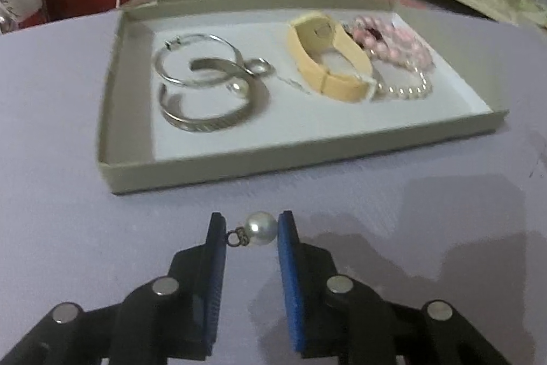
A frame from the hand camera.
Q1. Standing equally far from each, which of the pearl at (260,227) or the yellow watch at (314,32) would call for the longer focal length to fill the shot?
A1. the pearl

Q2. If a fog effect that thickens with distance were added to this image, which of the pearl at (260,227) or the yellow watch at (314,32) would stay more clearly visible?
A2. the pearl

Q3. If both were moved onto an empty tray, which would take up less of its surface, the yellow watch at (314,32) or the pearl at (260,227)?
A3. the pearl

